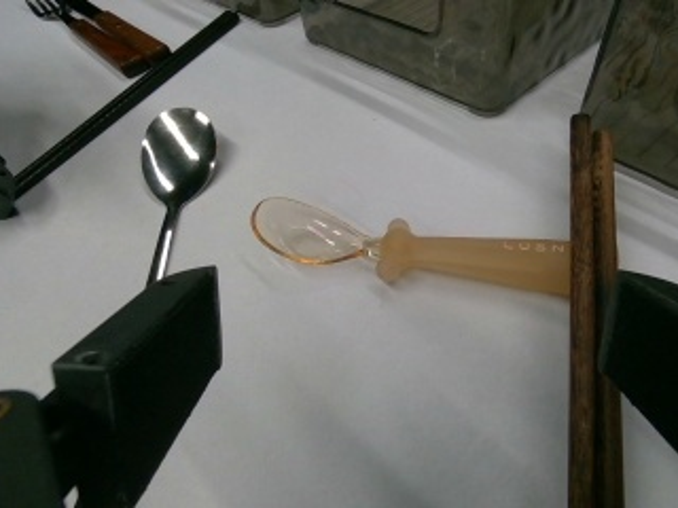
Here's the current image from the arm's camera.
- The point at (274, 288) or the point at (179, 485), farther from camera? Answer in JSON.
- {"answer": "point at (274, 288)"}
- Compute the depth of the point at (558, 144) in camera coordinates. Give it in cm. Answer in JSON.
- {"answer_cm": 20.4}
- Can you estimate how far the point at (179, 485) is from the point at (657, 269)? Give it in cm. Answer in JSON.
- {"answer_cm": 17.1}
